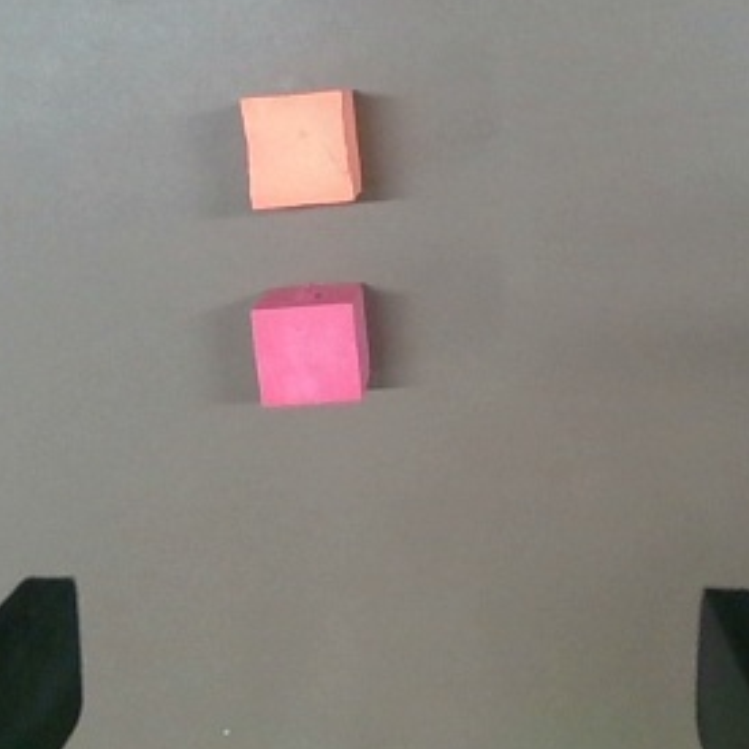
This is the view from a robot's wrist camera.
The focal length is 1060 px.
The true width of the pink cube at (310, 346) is 65 millimeters.
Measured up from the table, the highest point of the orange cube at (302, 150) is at 59 millimeters.
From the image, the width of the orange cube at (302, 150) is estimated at 61 millimeters.
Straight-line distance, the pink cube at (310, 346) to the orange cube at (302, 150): 113 millimeters.
